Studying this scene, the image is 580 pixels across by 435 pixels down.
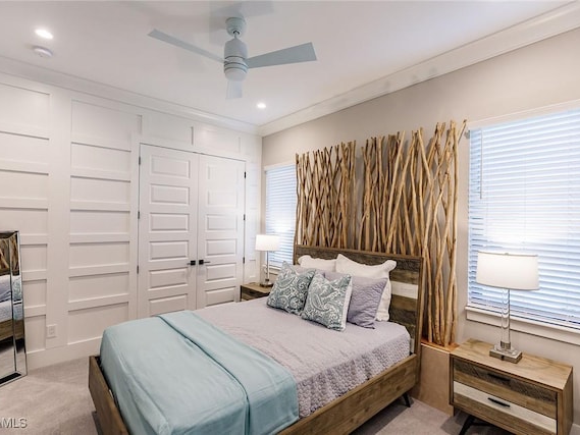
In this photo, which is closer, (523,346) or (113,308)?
(523,346)

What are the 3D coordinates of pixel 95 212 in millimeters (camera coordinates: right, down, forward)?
(-2113, -54, 3291)

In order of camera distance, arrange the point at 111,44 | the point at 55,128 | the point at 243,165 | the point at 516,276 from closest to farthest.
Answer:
the point at 516,276, the point at 111,44, the point at 55,128, the point at 243,165

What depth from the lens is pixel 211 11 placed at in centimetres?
211

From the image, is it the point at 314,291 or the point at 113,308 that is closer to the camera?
the point at 314,291

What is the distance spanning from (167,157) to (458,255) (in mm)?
3359

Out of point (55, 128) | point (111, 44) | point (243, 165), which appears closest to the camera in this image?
point (111, 44)

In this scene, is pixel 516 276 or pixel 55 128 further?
pixel 55 128

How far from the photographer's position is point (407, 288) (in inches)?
108

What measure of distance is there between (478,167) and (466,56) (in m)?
0.93

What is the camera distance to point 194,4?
2038 mm

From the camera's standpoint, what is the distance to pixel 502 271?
2.06 meters

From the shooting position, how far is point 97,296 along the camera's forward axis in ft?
10.9

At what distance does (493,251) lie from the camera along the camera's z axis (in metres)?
2.47

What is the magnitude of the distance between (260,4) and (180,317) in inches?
94.1

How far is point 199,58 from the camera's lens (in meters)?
2.71

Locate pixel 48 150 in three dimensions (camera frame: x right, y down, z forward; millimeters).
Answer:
(-2407, -669, 3010)

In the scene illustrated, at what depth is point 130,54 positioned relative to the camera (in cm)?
265

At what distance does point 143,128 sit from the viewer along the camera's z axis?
3623 millimetres

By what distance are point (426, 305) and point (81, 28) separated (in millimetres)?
3599

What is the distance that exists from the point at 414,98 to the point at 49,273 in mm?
3959

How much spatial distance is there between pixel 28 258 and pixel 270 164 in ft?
10.1

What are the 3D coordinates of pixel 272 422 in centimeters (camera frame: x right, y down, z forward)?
(-9, 104, 157)
